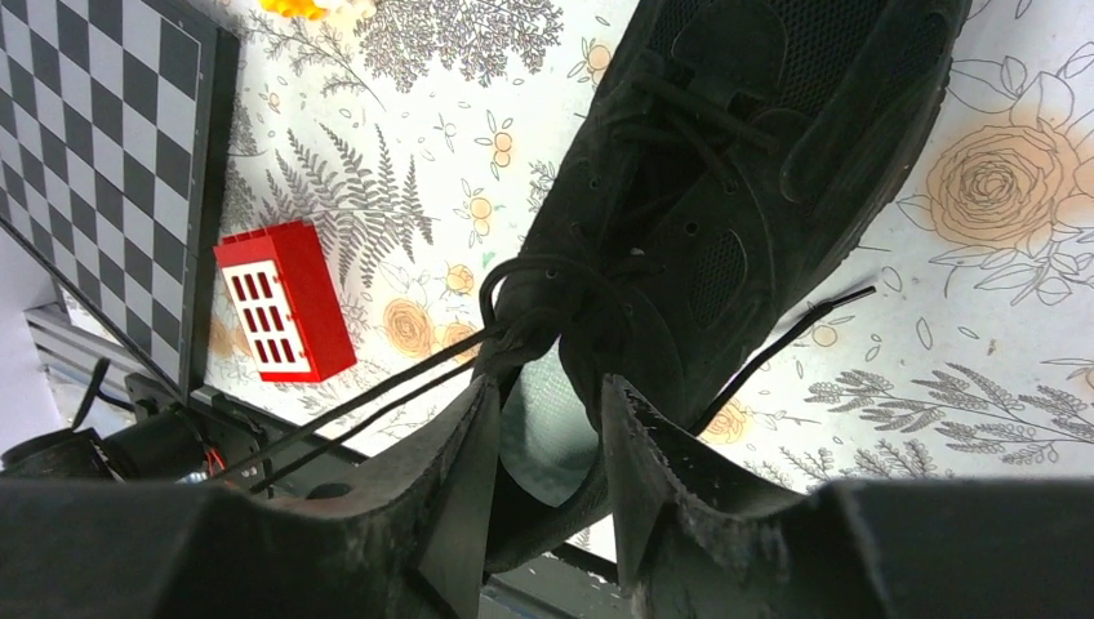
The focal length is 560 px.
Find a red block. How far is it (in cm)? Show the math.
Location: (271, 261)
Opposite edges: (261, 230), (310, 381)
Apparent size = √((310 - 261)² + (381 - 230)²) = 159 px
Real size ≈ 9.8 cm
Distance = focal length × real size / apparent size = 560 × 9.8 / 159 = 34.5 cm
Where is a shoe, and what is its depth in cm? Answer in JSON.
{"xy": [750, 138], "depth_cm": 15.0}
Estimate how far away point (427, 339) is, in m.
0.339
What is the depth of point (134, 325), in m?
0.469
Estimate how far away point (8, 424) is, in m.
0.642
